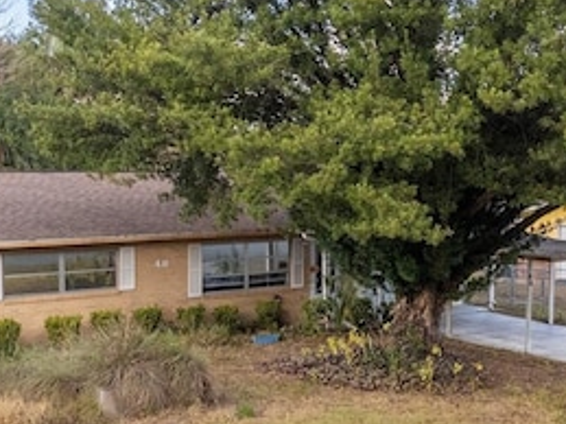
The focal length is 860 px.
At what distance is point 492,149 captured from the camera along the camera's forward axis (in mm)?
11868

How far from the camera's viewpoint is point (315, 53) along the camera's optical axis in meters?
12.2

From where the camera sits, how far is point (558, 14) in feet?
33.0

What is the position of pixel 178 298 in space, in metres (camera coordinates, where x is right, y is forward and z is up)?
(-2.32, 18.98, -1.91)

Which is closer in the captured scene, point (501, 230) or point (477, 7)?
point (477, 7)

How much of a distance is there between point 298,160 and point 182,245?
8.56 metres

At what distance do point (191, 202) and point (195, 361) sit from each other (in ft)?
11.6

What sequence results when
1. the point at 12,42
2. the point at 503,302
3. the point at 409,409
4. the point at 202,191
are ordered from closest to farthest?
1. the point at 409,409
2. the point at 202,191
3. the point at 503,302
4. the point at 12,42

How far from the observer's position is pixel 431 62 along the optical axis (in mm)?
11559

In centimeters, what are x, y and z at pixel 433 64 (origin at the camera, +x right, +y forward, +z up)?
(201, 1161, 196)

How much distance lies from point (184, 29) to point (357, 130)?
3.05 meters

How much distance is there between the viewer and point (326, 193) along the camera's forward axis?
34.9 feet

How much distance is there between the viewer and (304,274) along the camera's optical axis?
20762 mm

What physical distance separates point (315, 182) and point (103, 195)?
10.7m

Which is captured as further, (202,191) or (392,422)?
(202,191)

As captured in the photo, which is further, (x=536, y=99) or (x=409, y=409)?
(x=409, y=409)

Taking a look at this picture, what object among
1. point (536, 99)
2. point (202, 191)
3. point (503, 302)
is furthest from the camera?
point (503, 302)

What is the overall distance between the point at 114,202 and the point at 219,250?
2.64m

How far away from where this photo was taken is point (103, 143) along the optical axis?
13426mm

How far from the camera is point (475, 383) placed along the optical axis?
13795 millimetres

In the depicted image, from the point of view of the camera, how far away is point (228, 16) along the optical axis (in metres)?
11.7

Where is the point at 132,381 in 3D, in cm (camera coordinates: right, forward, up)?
(-199, 1127, -223)

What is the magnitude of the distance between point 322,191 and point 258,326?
9.25 metres
